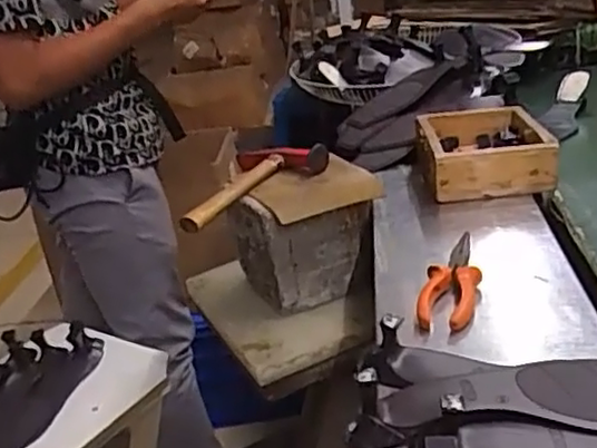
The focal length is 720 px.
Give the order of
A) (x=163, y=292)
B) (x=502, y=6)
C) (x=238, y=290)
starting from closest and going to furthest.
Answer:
(x=238, y=290), (x=163, y=292), (x=502, y=6)

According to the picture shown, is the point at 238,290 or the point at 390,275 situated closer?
the point at 390,275

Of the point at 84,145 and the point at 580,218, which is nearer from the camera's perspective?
the point at 580,218

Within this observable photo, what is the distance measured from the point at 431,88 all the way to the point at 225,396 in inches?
37.61

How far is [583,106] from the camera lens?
128.2cm

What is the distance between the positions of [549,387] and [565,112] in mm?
807

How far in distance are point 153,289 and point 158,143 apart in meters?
0.26

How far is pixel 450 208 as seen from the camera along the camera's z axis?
0.89 m

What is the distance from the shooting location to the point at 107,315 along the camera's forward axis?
4.346 feet

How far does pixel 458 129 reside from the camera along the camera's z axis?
3.374ft

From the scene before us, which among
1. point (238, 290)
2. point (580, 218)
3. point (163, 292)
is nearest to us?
point (580, 218)

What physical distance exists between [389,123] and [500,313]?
51.1 centimetres

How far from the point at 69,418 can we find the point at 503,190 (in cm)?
65.2

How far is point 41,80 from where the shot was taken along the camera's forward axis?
47.01 inches

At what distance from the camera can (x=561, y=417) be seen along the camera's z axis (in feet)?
1.66

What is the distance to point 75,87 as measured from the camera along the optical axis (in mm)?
1194

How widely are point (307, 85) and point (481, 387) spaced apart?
0.88 meters

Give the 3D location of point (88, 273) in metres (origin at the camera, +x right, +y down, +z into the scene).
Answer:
(-0.375, 0.089, 1.288)

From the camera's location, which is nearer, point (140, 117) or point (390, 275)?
point (390, 275)

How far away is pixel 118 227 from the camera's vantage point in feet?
4.04

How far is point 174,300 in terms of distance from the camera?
134.4 centimetres

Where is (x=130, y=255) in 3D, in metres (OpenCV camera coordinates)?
(-0.289, 0.055, 1.243)

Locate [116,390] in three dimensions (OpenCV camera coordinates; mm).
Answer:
(-254, 233, 1005)
